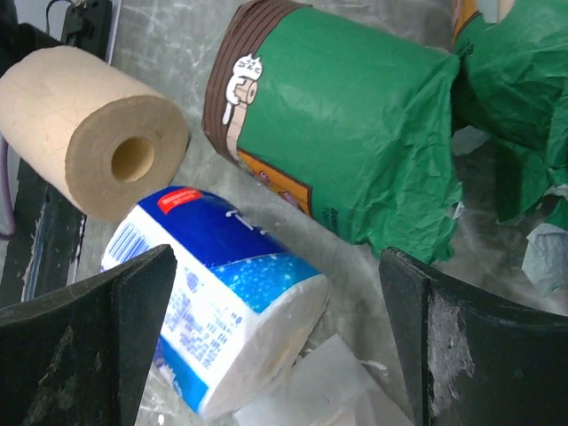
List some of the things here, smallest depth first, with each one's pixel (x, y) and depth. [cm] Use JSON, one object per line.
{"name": "green wrapped roll", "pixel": [512, 86], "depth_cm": 15.3}
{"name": "green wrapped roll", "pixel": [349, 122], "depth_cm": 16.4}
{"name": "blue and white roll", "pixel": [241, 308], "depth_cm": 17.2}
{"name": "brown paper roll", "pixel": [107, 140], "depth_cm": 25.3}

